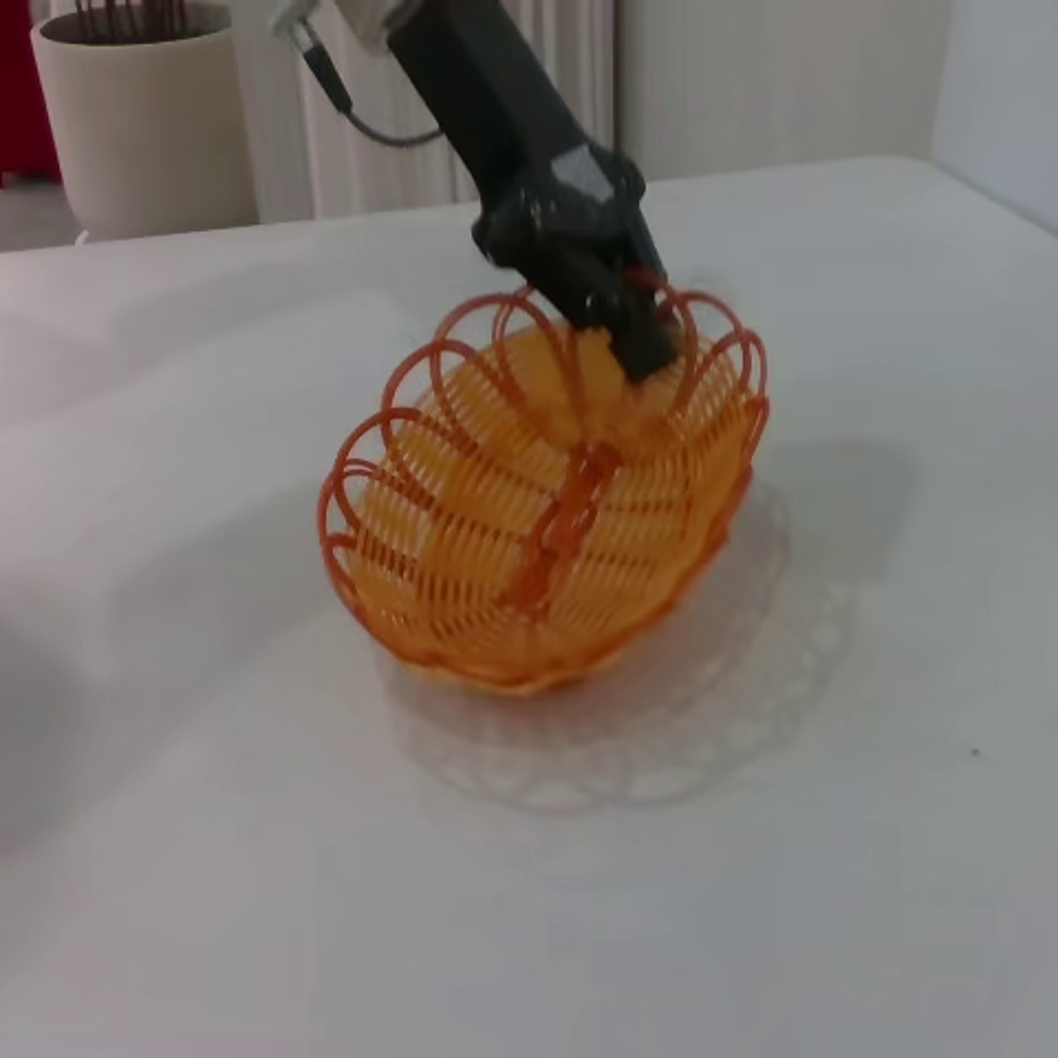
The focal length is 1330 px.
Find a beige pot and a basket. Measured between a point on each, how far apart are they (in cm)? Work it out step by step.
Beige pot: pixel (142, 111), depth ≈ 203.6 cm
Basket: pixel (552, 510), depth ≈ 43.8 cm
Offset in the image plane ≈ 89.3 cm
Depth offset = 203.6 − 43.8 = 159.8 cm
Total distance = √(offset in the image plane² + depth offset²) = √(89.3² + 159.8²) = 183.1 cm
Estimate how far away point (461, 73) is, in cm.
41.6
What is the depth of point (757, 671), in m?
0.405
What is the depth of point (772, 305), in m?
0.643
